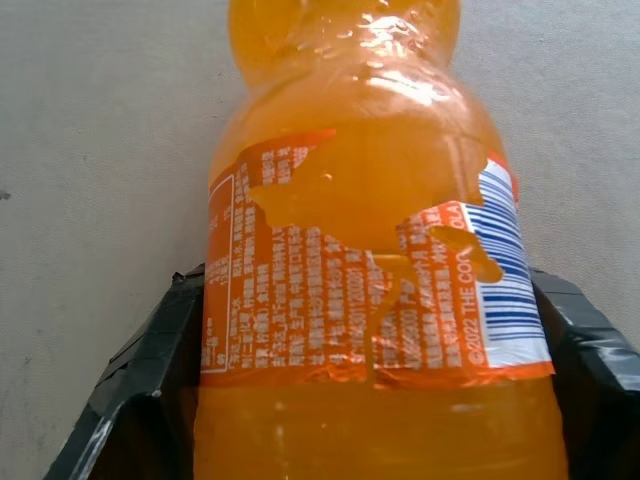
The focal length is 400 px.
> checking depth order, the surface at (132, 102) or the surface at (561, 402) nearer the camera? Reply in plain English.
I'd say the surface at (561, 402).
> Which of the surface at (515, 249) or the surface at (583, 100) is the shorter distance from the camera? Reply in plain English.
The surface at (515, 249), I think.
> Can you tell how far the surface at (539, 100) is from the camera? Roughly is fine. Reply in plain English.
The depth is 122 mm.
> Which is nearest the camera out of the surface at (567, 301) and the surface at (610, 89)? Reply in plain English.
Should be the surface at (567, 301).
